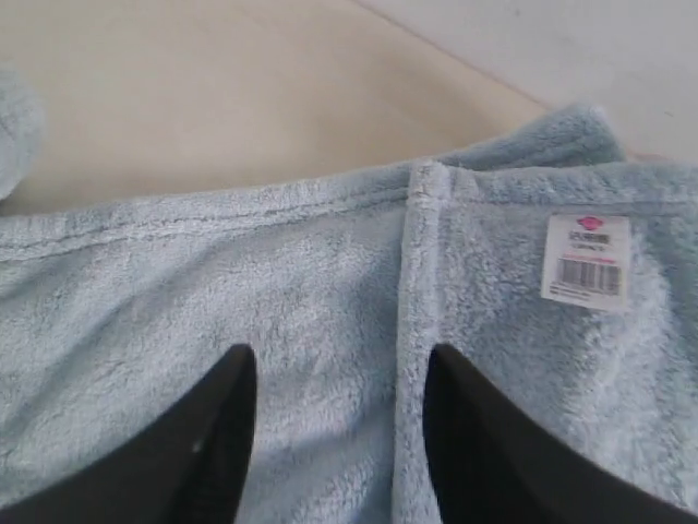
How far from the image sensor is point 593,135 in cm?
24.4

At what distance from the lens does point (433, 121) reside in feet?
1.013

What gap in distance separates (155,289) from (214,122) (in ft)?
0.339

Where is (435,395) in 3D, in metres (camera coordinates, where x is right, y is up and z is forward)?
(0.018, -0.031, 0.109)

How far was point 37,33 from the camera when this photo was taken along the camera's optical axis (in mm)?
318

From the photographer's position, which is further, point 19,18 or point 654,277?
point 19,18

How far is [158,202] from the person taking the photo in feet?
0.843

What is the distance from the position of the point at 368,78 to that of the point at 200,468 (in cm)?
28.2

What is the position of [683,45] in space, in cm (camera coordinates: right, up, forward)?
(15.6, 9.1, 25.2)

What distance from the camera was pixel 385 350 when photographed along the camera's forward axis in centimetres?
23.1

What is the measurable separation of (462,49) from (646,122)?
0.114m

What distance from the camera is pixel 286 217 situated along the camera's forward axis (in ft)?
0.863

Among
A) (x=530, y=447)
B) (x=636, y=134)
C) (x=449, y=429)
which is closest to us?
(x=530, y=447)

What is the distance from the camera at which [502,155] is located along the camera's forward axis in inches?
10.31

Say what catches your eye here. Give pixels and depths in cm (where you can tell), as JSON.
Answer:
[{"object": "towel", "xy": [219, 307], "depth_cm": 23.5}, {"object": "white label", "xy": [586, 263]}]

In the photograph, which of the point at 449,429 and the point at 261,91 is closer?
the point at 449,429

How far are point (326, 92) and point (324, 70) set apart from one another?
1.8 cm

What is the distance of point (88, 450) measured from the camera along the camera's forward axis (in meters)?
0.205
